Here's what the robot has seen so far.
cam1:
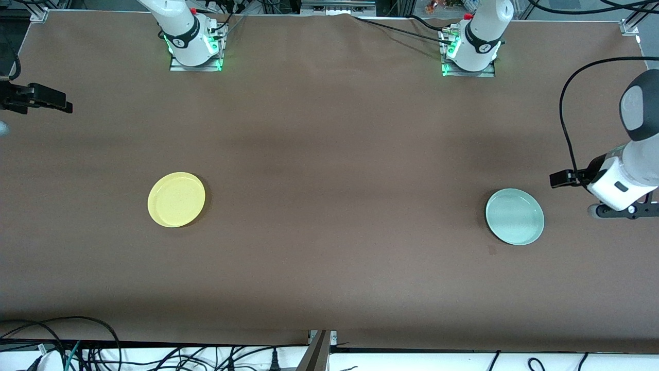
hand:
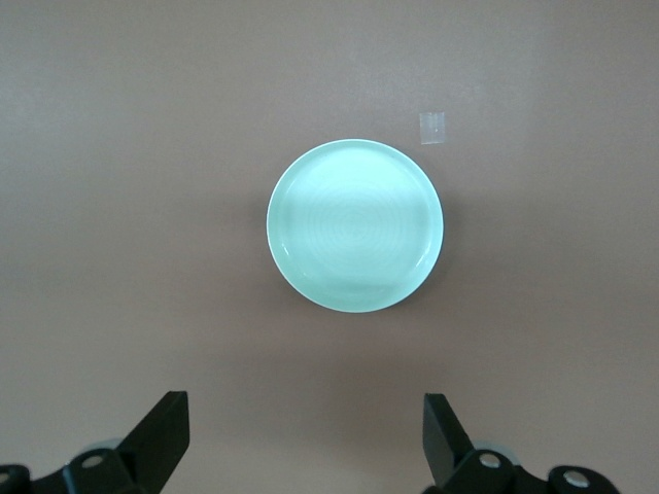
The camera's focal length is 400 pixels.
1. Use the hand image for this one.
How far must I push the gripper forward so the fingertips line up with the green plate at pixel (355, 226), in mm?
277 mm
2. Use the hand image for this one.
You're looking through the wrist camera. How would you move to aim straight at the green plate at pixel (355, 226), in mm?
right by 35 mm and up by 65 mm
